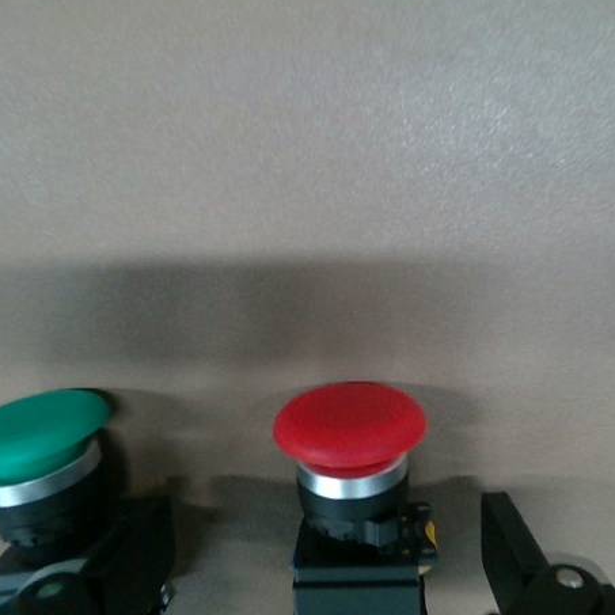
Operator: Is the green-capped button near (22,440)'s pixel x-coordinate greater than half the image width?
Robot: no
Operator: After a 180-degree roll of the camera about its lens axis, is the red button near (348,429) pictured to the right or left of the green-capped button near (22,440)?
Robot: left
